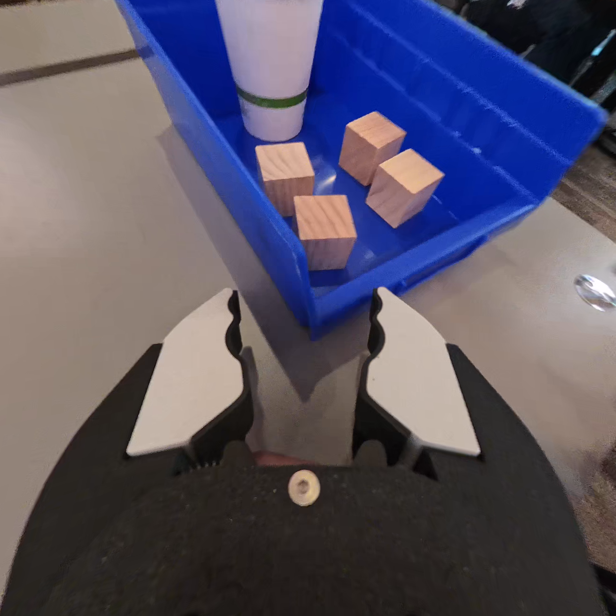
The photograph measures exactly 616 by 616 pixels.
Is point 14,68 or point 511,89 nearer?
point 511,89

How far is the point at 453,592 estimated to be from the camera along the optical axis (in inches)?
1.48

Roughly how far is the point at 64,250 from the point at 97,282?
0.04 metres

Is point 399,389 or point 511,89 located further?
point 511,89

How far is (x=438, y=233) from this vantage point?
0.776 feet

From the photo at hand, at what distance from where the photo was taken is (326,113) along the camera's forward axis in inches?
11.64

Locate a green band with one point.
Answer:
[276, 102]

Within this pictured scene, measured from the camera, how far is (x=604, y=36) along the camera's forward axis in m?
1.10

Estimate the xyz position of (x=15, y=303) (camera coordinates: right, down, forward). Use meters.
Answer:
(-0.197, -0.003, 0.174)

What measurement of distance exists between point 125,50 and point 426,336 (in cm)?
47.2

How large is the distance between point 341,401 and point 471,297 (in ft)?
0.46

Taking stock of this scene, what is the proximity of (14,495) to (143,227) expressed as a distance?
18.0 cm

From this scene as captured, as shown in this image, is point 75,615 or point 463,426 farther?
point 463,426

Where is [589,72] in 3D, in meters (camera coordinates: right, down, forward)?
(1.000, -0.838, 0.918)

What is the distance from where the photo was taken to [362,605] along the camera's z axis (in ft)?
0.12

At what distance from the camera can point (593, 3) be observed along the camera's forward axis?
33.38 inches

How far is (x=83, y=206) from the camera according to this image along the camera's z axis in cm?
21.3

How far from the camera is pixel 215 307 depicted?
4.24 inches
